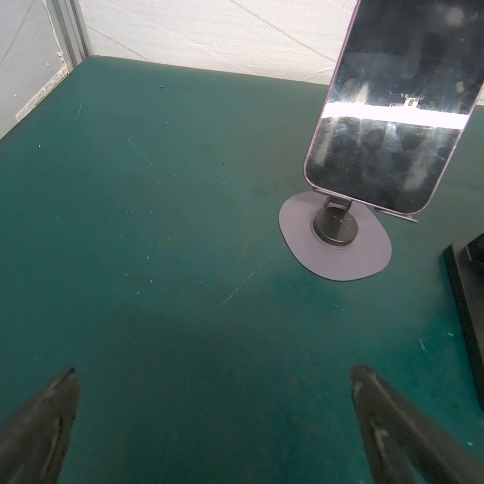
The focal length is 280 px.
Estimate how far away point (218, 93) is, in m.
0.35
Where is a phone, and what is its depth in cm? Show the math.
Position in the image: (424, 36)
Edges: (338, 61), (473, 107)
Span in pixels = sqrt((473 - 338)**2 + (107 - 61)**2) = 143 px
Physical span ~ 7.0 cm
Distance from the camera = focal length * physical span / span in pixels = 280 * 7.0 / 143 = 13.7 cm
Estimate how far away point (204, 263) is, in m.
0.20
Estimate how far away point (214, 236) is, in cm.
21.8
